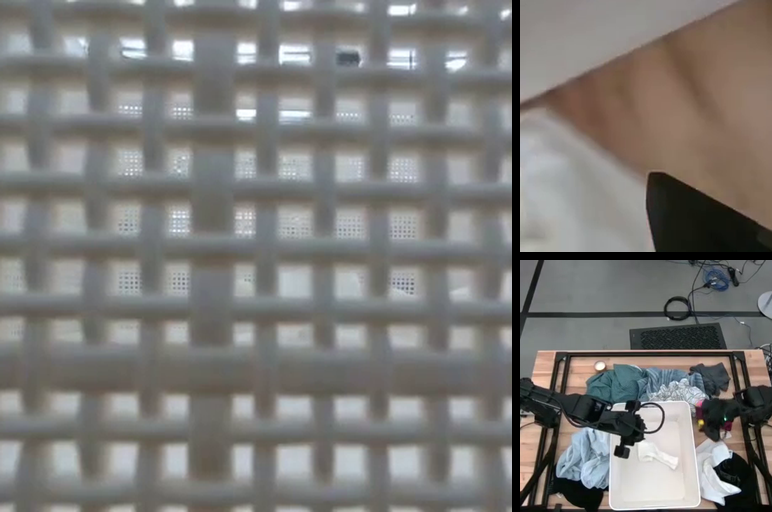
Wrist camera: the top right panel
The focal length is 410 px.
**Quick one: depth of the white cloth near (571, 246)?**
224 mm or so.

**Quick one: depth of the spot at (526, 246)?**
227 mm or so.

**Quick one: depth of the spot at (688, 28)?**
257 mm or so.

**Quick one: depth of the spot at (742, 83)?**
251 mm or so.

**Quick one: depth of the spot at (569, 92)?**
267 mm or so.

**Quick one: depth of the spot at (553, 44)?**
181 mm or so.

